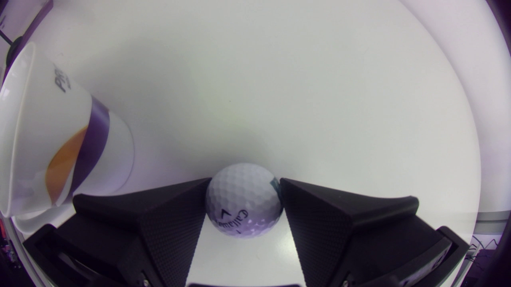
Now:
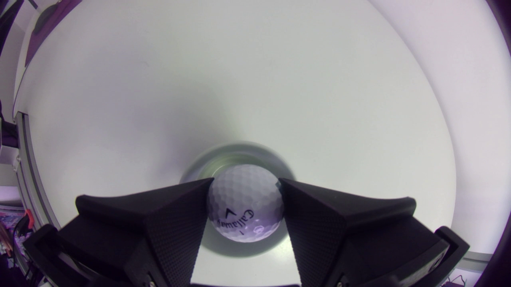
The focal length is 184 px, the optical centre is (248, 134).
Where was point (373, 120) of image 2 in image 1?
[338, 37]
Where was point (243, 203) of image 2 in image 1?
moved
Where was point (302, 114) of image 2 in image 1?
[203, 42]
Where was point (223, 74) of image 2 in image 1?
[114, 33]
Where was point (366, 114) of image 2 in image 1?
[323, 30]
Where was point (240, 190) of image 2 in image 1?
moved
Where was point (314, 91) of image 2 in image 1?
[224, 13]
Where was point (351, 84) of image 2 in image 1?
[288, 0]
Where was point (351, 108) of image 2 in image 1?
[293, 23]
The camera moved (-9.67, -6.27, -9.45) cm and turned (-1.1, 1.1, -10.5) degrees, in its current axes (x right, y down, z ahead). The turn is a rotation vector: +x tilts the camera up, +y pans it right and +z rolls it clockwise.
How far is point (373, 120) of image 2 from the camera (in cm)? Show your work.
In image 1: (338, 37)
Lens distortion: too large to triangulate
Depth by eye ≈ 24.8 cm
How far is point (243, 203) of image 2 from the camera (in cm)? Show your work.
In image 1: it moved, so can't triangulate
Depth by eye ≈ 10.2 cm
